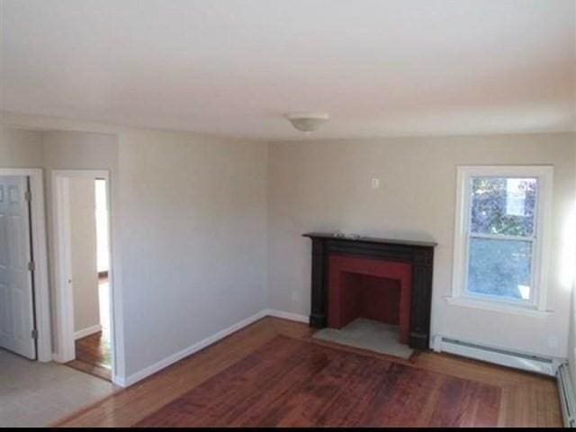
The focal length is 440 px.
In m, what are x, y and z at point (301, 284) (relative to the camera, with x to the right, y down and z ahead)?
(0.19, 0.92, 5.89)

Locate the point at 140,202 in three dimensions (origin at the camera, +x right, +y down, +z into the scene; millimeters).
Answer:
(-1391, -132, 4160)

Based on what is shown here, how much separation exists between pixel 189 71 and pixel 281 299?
4.64 m

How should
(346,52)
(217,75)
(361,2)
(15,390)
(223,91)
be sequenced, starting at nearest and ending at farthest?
(361,2)
(346,52)
(217,75)
(223,91)
(15,390)

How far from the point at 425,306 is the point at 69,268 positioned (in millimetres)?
3843

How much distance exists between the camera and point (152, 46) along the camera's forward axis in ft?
4.76

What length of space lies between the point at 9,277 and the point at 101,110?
2869 millimetres

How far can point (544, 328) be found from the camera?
4383mm

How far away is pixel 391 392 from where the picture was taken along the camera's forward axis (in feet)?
13.2

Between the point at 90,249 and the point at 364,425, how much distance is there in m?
3.72

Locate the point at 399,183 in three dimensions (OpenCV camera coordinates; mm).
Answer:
(1277, -377, 5059)

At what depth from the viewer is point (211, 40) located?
139cm

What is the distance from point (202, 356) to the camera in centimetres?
482

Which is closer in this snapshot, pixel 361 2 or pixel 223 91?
pixel 361 2

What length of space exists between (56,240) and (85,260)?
0.86 m

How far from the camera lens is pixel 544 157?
14.0 feet

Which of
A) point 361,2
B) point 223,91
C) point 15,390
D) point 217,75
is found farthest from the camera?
point 15,390

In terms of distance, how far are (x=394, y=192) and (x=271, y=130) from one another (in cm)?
176

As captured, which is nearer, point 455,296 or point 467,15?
point 467,15

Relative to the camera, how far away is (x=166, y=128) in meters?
4.08

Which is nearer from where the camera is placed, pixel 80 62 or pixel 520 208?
pixel 80 62

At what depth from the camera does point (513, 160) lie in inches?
174

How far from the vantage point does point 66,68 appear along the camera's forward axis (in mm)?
1780
